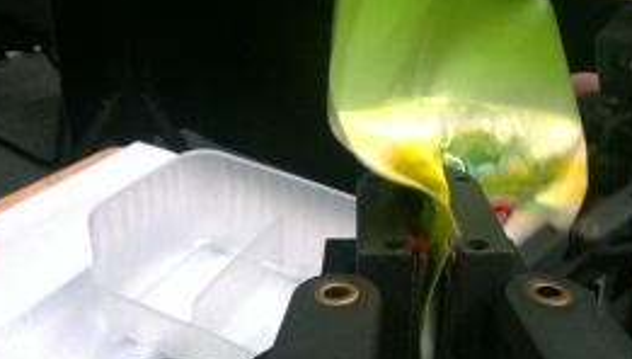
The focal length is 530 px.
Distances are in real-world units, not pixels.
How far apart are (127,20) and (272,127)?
1.491 feet

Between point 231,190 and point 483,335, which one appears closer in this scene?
point 483,335

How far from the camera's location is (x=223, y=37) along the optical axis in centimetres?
138.0

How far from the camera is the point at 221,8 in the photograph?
135.0 centimetres

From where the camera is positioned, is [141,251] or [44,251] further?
[44,251]

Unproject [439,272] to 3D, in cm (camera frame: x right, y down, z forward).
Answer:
(2.0, 1.5, 8.2)

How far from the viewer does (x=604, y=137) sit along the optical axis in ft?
0.646

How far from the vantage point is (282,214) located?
438mm

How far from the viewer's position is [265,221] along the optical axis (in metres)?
0.458

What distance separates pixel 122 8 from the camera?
138.1 cm

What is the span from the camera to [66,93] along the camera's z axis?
155.4 centimetres

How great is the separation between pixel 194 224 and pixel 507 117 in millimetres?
382

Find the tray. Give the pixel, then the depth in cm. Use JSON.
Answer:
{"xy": [199, 255], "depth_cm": 47.4}

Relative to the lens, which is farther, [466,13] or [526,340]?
[466,13]

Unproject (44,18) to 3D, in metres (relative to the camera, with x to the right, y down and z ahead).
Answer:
(-0.768, -0.458, 1.580)

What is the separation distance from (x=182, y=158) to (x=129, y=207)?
0.209 feet

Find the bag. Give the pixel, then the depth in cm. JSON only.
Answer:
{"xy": [444, 86], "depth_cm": 13.0}

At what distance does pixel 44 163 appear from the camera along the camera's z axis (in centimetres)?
177.3

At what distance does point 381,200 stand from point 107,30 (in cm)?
149.9
